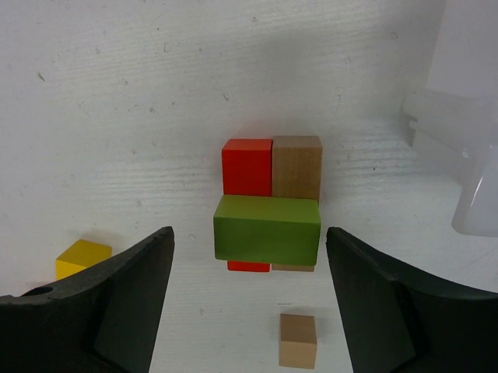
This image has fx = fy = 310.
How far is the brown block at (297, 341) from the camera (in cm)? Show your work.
Actual span ≈ 2.4 cm
Endpoints: (280, 341), (317, 342)
Span in the image = √((317 − 280)² + (342 − 341)²) = 37 px
Depth = focal length × actual span / span in the image = 310 × 2.4 / 37 = 20.1 cm
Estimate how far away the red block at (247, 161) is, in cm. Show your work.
Actual span ≈ 3.0 cm
Endpoints: (247, 139), (247, 194)
Span in the image = 194 − 139 = 55 px
Depth = focal length × actual span / span in the image = 310 × 3.0 / 55 = 16.9 cm
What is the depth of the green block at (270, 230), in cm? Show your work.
Actual span ≈ 5.0 cm
Endpoints: (214, 227), (319, 233)
Span in the image = √((319 − 214)² + (233 − 227)²) = 105 px
Depth = focal length × actual span / span in the image = 310 × 5.0 / 105 = 14.8 cm
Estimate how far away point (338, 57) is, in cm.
15.4
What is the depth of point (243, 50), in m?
0.157
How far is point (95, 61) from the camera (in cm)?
16.6
